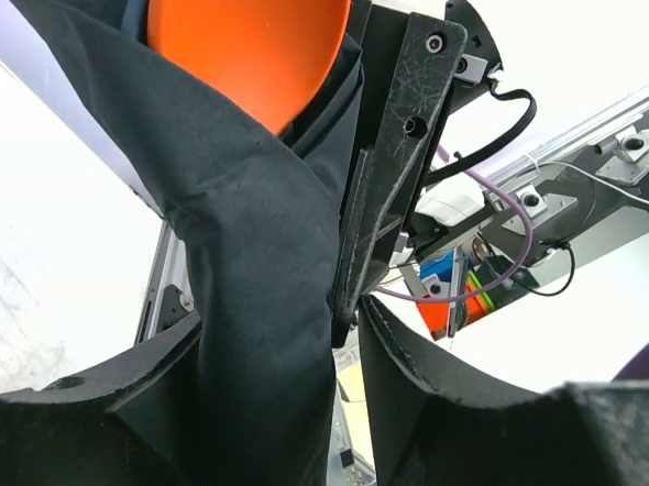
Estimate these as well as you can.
Depth of pixel (446, 472) from the viewer (centimeters)?
Its depth is about 6cm.

Depth of pixel (517, 4) from the viewer (centimeters)?
Its depth is about 67cm.

Depth of pixel (213, 465) from the viewer (centimeters)?
Its depth is about 10cm.

Depth of pixel (167, 164) from the viewer (centimeters)?
Its depth is about 7cm.

Depth of pixel (206, 144) from the viewer (centimeters)?
Its depth is about 7cm.

Depth of pixel (208, 155) from the viewer (centimeters)?
Its depth is about 7cm.

Quick check: how far is pixel (213, 465) from pixel (167, 164) (centimeters)?
It's about 7cm.

